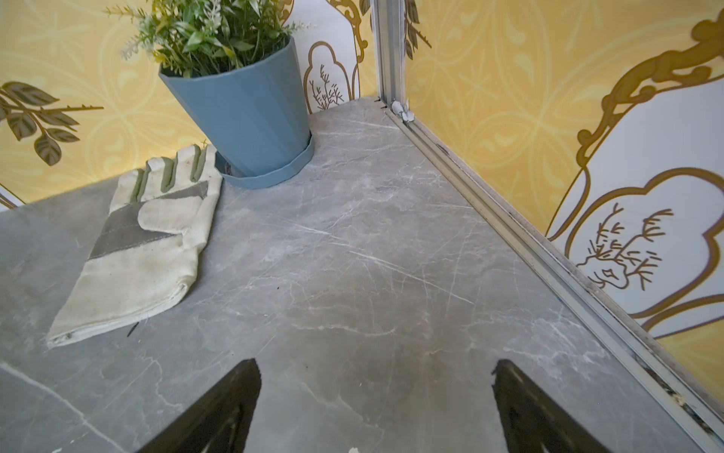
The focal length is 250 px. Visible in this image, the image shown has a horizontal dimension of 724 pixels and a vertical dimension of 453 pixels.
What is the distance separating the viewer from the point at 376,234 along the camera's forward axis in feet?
0.870

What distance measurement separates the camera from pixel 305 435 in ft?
0.549

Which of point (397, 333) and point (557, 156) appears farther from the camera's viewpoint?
point (557, 156)

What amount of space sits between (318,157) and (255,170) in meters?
0.087

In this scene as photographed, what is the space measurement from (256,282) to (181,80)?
0.613 ft

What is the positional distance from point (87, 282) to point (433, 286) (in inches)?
13.54

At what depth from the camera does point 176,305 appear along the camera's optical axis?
23.6 cm

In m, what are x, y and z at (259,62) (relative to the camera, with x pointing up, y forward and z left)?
(0.147, 0.241, 0.105)

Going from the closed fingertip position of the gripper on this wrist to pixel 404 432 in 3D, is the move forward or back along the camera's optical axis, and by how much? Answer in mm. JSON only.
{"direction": "forward", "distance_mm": 68}

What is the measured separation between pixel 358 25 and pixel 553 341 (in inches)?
18.89

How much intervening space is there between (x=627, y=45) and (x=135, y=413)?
17.43 inches

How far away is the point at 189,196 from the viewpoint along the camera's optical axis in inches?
12.70

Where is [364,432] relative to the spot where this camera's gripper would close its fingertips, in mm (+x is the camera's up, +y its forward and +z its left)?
(-73, 70, 4)

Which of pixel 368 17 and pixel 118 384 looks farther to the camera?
pixel 368 17

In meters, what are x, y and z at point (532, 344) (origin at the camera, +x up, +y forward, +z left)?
(-0.079, 0.188, -0.120)

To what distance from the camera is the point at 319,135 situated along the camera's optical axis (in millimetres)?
394

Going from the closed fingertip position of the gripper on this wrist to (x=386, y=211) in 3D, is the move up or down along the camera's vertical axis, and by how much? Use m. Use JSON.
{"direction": "up", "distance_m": 0.069}

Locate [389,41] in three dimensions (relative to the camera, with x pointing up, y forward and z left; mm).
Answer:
(296, 432, -33)

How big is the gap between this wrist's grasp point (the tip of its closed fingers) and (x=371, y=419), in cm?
10.0

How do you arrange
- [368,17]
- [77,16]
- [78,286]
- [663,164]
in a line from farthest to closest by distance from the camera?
[368,17], [77,16], [78,286], [663,164]

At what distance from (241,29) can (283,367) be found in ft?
0.936

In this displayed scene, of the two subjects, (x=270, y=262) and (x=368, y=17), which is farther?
(x=368, y=17)

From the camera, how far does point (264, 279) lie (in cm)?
24.3

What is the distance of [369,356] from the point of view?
193mm

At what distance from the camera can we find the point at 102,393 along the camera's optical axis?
0.196 m

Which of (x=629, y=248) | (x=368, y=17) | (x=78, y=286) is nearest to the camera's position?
(x=629, y=248)

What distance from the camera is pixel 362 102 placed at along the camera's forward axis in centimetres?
44.6
